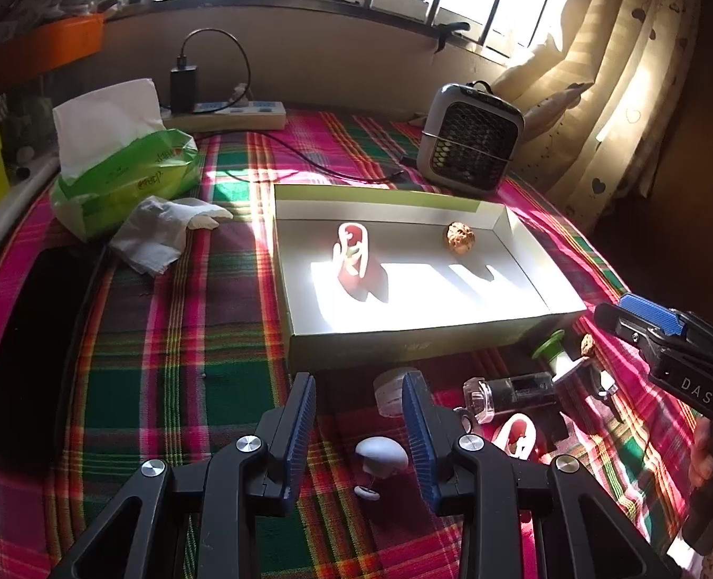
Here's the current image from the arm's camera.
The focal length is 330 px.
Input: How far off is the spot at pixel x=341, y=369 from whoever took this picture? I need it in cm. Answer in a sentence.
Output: In camera coordinates, the spot at pixel x=341, y=369 has a depth of 18.2 cm.
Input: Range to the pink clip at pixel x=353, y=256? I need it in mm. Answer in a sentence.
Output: Along the camera's viewing axis, the pink clip at pixel x=353, y=256 is 229 mm out.
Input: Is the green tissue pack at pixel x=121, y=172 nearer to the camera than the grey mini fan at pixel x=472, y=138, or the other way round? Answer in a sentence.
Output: Between the green tissue pack at pixel x=121, y=172 and the grey mini fan at pixel x=472, y=138, the nearer to the camera turns out to be the green tissue pack.
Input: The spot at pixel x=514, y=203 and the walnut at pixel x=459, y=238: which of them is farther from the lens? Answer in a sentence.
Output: In this photo, of the spot at pixel x=514, y=203 and the walnut at pixel x=459, y=238, the more distant one is the spot at pixel x=514, y=203.
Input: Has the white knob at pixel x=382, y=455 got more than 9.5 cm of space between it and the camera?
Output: Yes
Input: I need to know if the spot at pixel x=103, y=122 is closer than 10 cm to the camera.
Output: No
